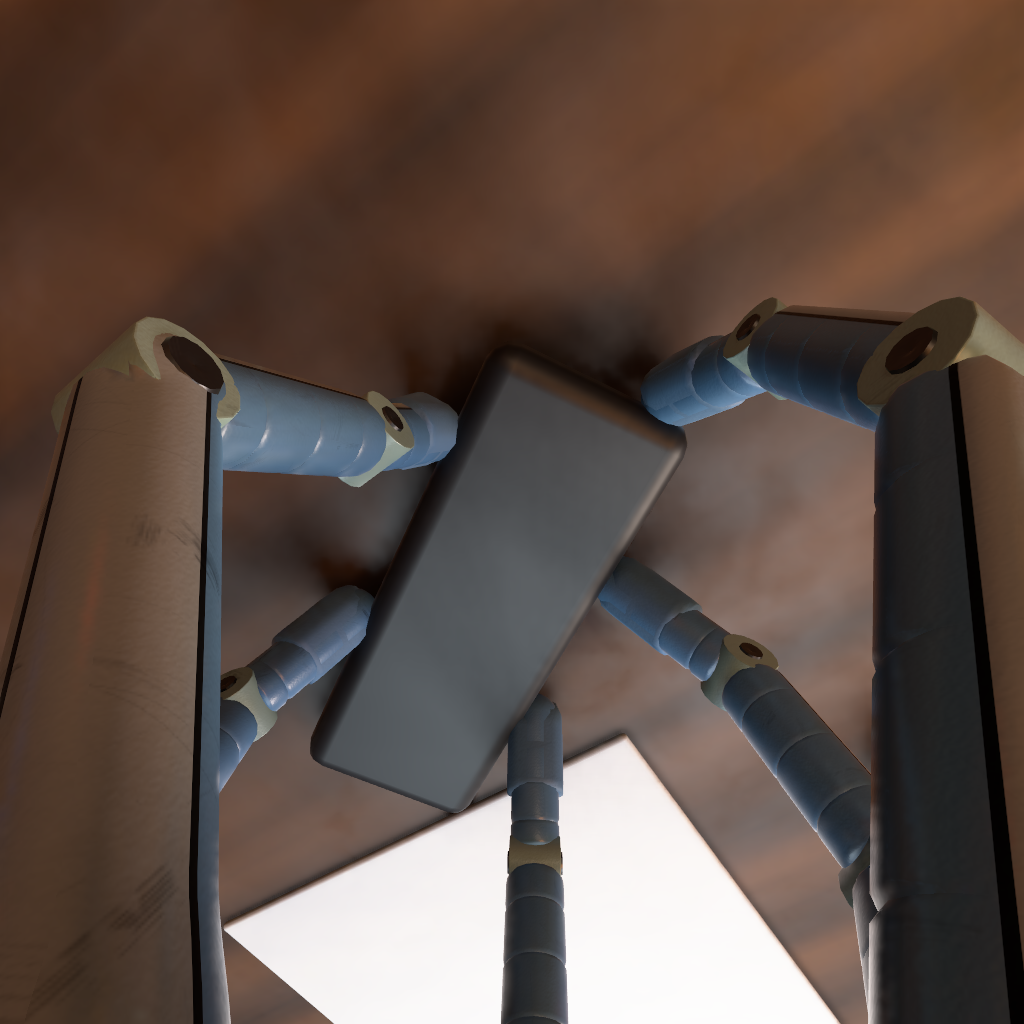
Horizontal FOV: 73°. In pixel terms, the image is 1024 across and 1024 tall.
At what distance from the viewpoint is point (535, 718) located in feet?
0.603

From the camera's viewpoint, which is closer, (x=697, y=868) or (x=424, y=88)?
(x=424, y=88)

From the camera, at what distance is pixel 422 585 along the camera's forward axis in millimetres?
166

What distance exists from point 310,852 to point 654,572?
0.495 feet

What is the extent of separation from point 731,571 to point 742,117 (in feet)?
0.342

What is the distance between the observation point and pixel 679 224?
14.7 cm

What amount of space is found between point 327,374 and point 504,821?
144 mm

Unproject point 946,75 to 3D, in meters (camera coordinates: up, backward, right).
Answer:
(0.086, -0.135, 0.085)

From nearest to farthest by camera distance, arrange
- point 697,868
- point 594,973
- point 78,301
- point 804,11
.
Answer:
point 804,11 < point 78,301 < point 697,868 < point 594,973

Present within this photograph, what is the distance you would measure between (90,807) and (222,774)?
0.106 m

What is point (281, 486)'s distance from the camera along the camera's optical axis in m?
0.174

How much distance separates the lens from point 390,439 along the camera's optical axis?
0.117 metres

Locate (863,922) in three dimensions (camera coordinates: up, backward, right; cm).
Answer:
(-5.9, -9.9, 5.1)

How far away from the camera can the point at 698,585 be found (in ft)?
0.595

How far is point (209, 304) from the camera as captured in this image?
15.7 centimetres

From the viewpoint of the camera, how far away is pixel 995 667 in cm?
4.4

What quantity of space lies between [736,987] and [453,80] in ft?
0.945

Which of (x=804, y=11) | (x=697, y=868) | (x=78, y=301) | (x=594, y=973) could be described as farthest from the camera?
(x=594, y=973)

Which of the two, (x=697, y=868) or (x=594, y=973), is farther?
(x=594, y=973)

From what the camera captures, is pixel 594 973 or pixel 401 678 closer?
pixel 401 678

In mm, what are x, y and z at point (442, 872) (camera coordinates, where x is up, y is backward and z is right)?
(-117, -223, -23)

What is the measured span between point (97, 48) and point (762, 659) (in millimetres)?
185

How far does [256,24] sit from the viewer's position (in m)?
0.135
